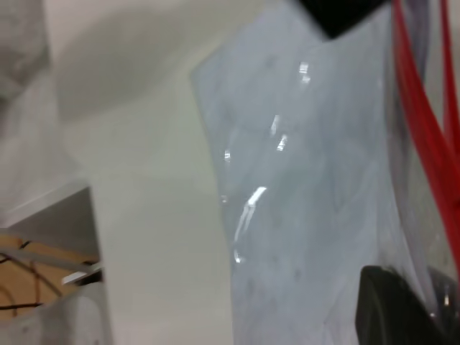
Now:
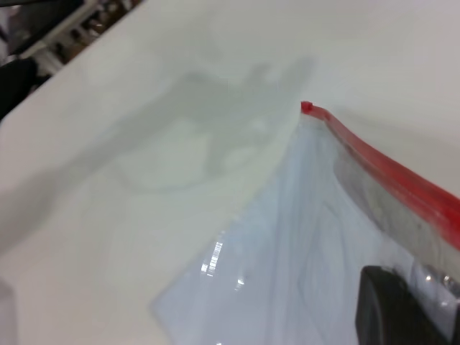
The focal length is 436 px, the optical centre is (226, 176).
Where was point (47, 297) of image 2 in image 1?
[131, 206]
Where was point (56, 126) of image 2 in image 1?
out of view
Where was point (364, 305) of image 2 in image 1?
on the gripper
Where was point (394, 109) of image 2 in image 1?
out of view
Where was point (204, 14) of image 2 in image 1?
out of view
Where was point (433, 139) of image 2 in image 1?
out of view
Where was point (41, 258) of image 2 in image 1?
[118, 150]
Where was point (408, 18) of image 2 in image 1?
out of view
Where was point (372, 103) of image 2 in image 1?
out of view
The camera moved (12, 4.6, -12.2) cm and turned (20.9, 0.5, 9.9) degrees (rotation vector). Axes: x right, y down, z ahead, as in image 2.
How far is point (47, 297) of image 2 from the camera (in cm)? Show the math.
Match in image 1: (131, 206)
Lens distortion: small
Corrected for the turn = (131, 206) rotated by (-20.9, -0.5, -9.9) degrees = (139, 396)
Disparity in y = 396 - 297 = 99 px
Pixels from centre = 396 - 176 = 220 px
Depth = (focal length * move down - pixels from centre * move ahead) / disparity = (436 * 4.6 - 220 * (-12.2)) / 99 = (2005.6 - (-2684)) / 99 = 4689.6 / 99 = 47.4 cm
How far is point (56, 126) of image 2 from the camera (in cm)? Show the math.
Match in image 1: out of view, so can't triangulate
Depth by eye ≈ 66.8 cm
